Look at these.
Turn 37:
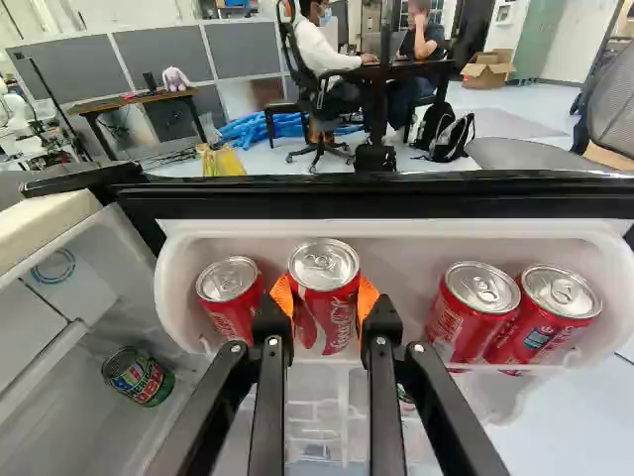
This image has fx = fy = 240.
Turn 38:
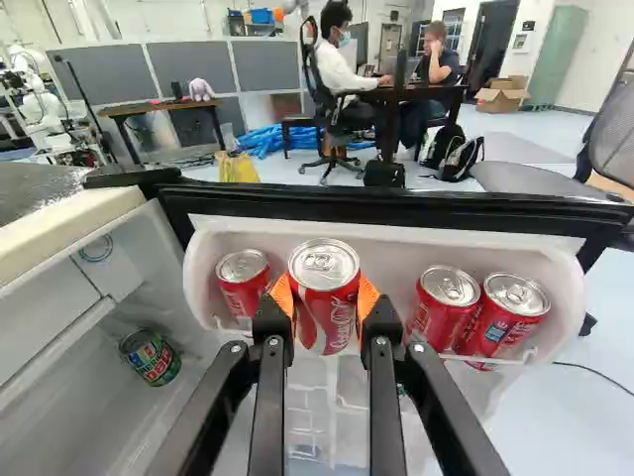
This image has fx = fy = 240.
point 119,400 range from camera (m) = 0.44
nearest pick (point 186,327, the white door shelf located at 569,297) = white door shelf located at 569,297
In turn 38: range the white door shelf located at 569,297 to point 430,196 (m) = 0.15
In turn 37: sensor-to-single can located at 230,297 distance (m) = 0.20
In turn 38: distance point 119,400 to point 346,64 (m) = 2.20
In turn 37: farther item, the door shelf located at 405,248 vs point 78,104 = point 78,104
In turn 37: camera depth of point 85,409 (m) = 0.40
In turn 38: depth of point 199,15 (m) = 5.97
